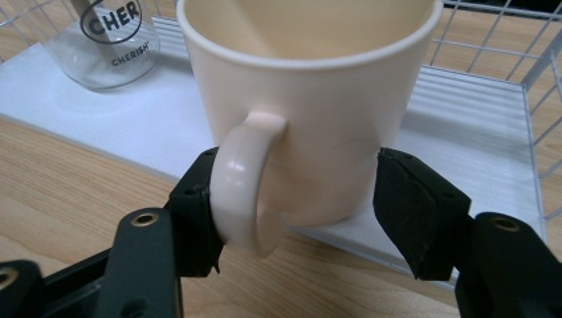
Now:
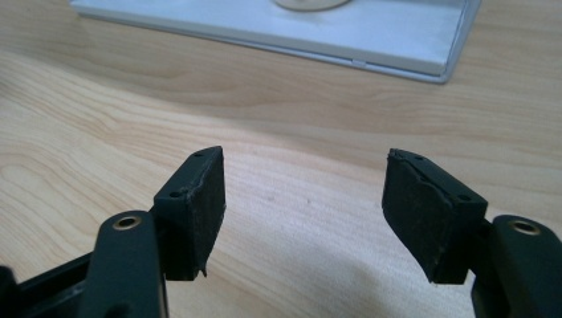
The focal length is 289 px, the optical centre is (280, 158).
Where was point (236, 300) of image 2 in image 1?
out of view
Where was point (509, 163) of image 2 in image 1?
out of view
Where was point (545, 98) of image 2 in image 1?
out of view
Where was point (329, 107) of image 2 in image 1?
out of view
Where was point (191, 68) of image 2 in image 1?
hidden
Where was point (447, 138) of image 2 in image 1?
out of view
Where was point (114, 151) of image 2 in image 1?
out of view
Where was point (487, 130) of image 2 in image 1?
out of view
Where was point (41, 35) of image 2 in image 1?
out of view
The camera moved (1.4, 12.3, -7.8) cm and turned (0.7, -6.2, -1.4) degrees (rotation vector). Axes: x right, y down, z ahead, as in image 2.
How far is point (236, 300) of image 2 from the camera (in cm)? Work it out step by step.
In image 1: out of view, so can't triangulate
Depth by eye ≈ 12.2 cm
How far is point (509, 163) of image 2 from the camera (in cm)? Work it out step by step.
In image 1: out of view, so can't triangulate
Depth by eye ≈ 14.8 cm
